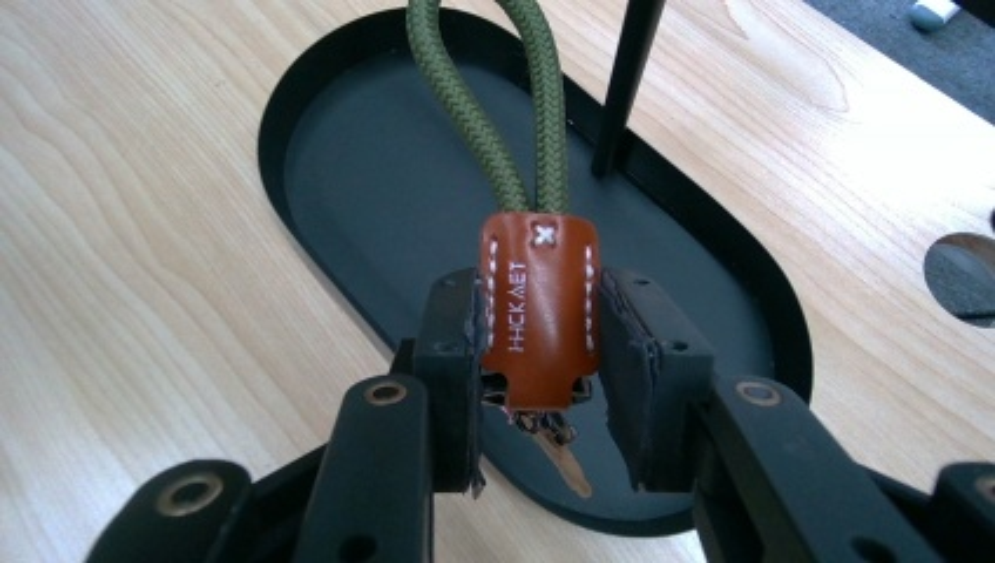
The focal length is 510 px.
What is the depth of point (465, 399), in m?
0.077
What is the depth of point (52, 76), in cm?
30.8
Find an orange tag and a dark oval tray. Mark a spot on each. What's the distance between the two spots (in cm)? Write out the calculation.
Orange tag: pixel (540, 266), depth ≈ 9.9 cm
Dark oval tray: pixel (378, 191), depth ≈ 27.6 cm
Offset across the image ≈ 8.5 cm
Depth offset = 27.6 − 9.9 = 17.7 cm
Straight-line distance = √(offset across the image² + depth offset²) = √(8.5² + 17.7²) = 19.6 cm
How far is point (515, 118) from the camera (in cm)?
28.6
